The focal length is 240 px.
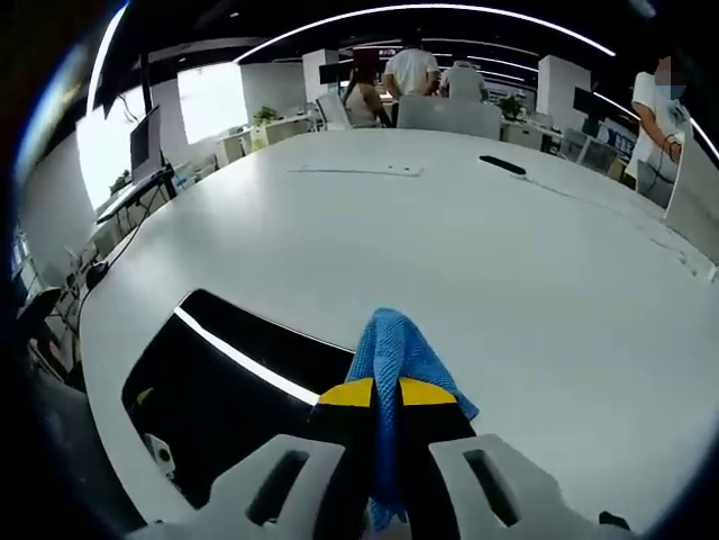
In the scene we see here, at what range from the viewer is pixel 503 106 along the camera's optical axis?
2.022 m

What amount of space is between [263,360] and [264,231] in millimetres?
189

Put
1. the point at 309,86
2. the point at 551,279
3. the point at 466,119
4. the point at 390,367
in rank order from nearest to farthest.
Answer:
the point at 390,367 → the point at 551,279 → the point at 466,119 → the point at 309,86

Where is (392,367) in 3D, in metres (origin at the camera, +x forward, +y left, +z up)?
(0.105, -0.010, -0.044)

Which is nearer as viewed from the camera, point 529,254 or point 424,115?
point 529,254

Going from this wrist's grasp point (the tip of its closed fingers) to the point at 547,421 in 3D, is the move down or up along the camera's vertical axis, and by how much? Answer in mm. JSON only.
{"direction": "down", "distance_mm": 35}

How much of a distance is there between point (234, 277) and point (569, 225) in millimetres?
434

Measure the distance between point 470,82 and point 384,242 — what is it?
88.40 inches

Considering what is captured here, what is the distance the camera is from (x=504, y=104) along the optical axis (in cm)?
201.0

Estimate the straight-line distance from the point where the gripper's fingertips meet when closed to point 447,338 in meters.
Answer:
0.046

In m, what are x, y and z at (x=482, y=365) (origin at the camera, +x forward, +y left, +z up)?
(0.131, -0.070, -0.058)

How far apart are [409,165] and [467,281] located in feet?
1.061

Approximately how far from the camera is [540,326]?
0.144 meters

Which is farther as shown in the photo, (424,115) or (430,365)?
(424,115)

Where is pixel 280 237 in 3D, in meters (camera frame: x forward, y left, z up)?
(0.260, 0.108, 0.041)

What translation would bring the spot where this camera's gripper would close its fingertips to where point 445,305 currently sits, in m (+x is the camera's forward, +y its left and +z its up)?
(0.043, -0.043, 0.031)

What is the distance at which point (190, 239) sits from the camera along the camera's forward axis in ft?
0.964

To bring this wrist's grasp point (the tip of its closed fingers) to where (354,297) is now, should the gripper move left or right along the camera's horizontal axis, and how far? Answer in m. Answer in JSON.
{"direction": "left", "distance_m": 0.025}

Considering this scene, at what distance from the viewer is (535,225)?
25.0 cm

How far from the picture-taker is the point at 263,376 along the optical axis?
0.131 m

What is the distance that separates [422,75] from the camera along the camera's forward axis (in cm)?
135.6

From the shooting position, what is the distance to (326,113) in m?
1.814

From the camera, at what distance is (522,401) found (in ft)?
0.351

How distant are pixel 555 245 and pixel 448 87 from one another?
2196 mm

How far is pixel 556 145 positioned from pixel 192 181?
239.00 inches

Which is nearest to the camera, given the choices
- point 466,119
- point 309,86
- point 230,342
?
point 230,342

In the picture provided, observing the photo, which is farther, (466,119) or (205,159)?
(205,159)
